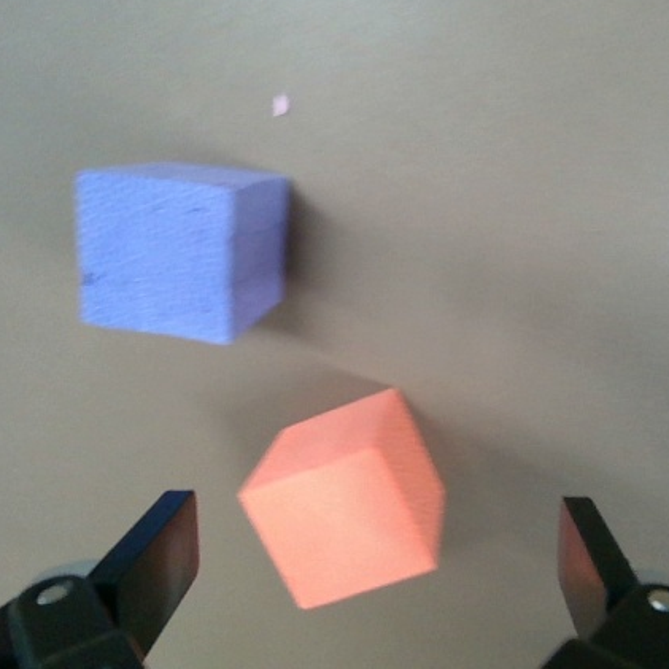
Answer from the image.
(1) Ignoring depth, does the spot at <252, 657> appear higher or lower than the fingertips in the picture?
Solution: Lower
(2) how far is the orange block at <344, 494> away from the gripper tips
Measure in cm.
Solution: About 8.5 centimeters
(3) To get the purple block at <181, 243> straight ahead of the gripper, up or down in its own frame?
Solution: Up
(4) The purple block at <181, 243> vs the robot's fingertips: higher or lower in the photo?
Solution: Higher
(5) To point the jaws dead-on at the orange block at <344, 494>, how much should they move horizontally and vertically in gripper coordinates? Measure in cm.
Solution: Left 1.9 centimeters, down 2.5 centimeters
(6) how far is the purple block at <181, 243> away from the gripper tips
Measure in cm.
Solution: About 12.6 centimeters
